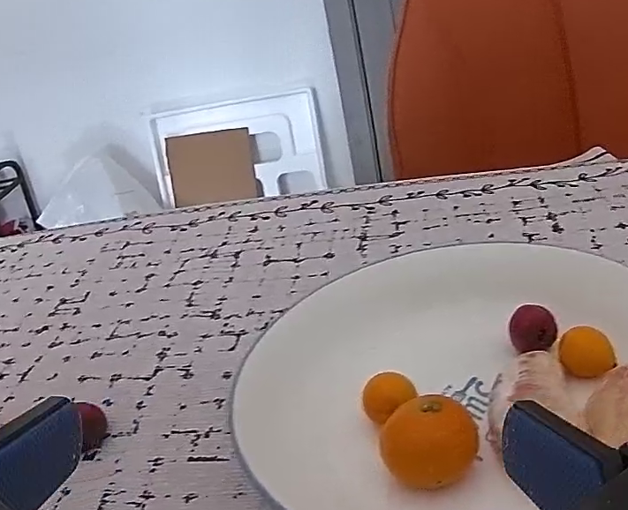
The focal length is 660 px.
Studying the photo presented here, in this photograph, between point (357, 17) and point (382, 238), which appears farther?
point (357, 17)

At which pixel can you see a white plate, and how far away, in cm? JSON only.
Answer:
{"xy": [359, 308], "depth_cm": 33.9}

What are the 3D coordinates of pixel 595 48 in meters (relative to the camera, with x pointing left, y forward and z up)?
(-0.349, 0.733, 0.253)

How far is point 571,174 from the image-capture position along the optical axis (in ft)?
1.631

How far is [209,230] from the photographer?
1.725 ft

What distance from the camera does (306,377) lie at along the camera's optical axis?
0.307m

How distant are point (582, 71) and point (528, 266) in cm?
52.0

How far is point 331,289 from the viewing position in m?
0.342

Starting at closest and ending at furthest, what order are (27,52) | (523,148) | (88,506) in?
1. (88,506)
2. (523,148)
3. (27,52)

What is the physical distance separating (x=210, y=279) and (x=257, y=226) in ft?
0.276

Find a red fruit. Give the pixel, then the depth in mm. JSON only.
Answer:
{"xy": [533, 327], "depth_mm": 304}

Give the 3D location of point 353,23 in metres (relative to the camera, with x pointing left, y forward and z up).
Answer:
(-0.106, 1.630, 0.597)

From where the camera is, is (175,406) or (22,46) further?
(22,46)

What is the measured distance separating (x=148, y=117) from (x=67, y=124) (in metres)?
0.265

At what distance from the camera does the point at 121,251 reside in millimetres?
520

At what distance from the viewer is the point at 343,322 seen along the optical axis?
33.3 cm

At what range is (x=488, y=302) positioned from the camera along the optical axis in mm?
337

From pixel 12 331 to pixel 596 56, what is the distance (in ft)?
2.315

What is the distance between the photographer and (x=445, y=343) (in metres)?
0.329
